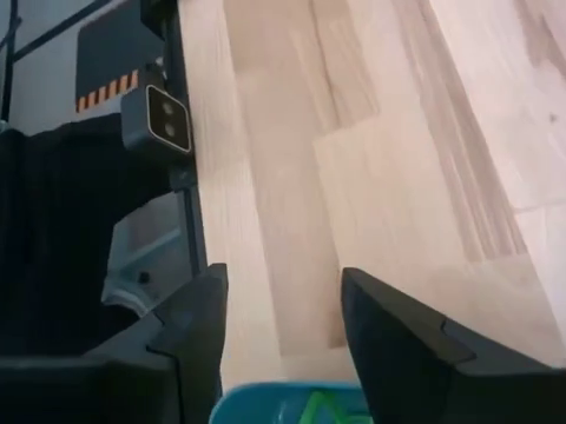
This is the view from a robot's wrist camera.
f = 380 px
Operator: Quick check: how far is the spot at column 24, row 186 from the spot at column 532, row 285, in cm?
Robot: 71.9 cm
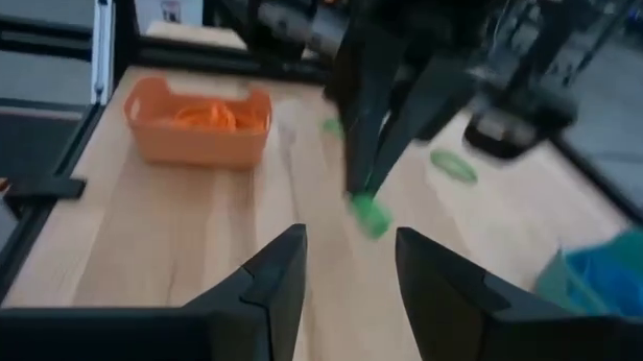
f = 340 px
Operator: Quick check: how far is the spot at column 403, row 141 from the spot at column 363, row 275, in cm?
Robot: 20.3 cm
